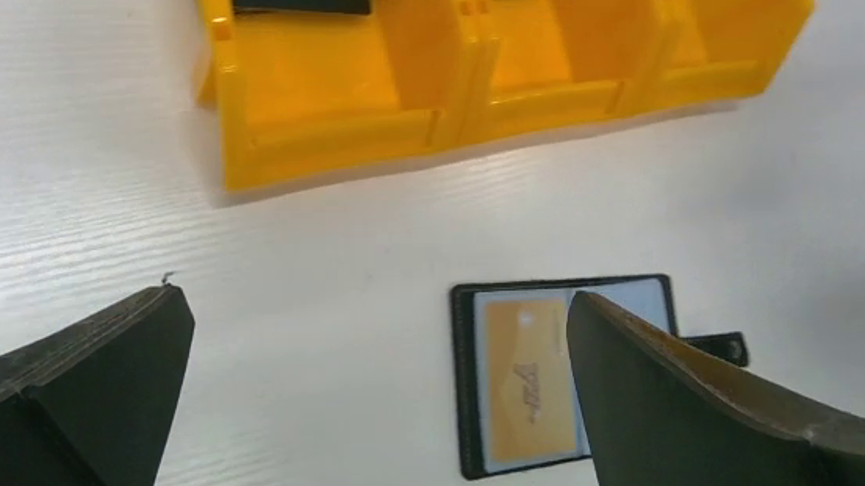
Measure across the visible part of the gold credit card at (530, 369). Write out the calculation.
Actual span: about 8.5 cm
Endpoints: (527, 301), (534, 457)
Apparent span = sqrt((534 - 527)^2 + (457 - 301)^2) = 156 px
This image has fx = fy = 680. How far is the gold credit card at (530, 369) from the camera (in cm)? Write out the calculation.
Distance from the camera = focal length * actual span / apparent span = 680 * 8.5 / 156 = 37.1 cm
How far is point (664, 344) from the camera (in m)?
0.106
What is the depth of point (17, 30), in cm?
30.8
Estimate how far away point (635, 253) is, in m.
0.426
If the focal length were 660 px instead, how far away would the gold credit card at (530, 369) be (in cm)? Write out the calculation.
Distance from the camera = focal length * actual span / apparent span = 660 * 8.5 / 156 = 36.0 cm
